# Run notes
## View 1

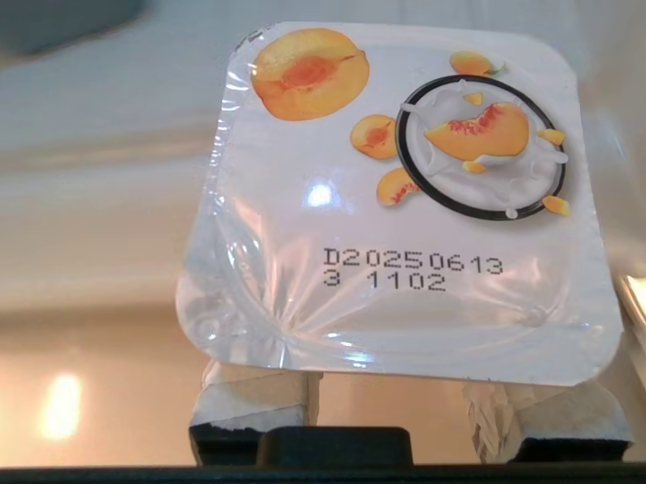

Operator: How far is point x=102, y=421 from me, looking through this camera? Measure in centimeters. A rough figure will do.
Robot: 22
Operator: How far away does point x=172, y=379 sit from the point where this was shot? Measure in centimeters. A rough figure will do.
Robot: 22
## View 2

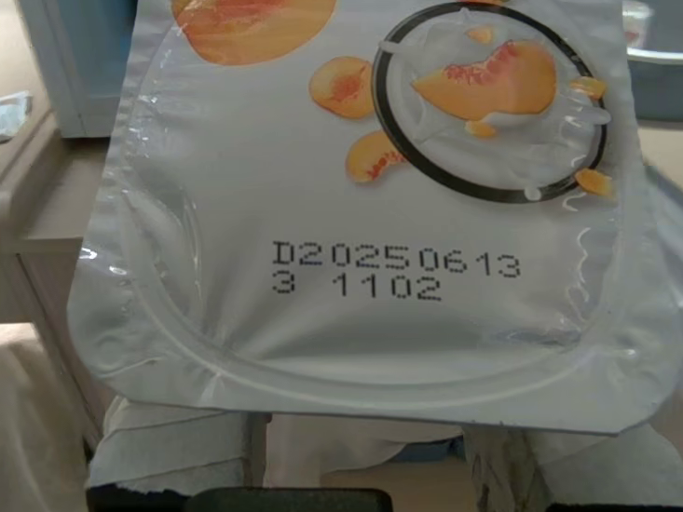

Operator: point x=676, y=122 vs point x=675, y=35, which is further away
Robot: point x=675, y=35
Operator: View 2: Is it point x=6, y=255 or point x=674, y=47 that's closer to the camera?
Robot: point x=6, y=255
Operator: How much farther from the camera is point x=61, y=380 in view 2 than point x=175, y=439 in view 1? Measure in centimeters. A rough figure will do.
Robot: 35
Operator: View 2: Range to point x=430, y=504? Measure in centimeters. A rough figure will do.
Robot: 80
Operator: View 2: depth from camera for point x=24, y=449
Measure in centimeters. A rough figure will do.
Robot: 73
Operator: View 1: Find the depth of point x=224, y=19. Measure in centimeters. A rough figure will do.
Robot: 23
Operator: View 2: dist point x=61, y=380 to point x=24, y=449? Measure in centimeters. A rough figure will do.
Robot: 24
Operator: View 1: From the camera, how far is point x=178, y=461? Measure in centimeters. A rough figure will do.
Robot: 21
